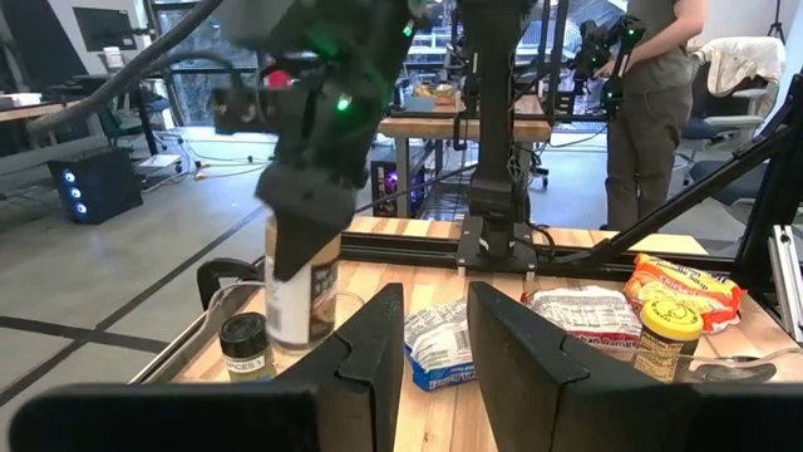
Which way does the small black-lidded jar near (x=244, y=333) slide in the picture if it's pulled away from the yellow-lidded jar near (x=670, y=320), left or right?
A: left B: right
A
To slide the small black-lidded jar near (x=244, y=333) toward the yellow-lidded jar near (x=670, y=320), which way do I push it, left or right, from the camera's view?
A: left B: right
B
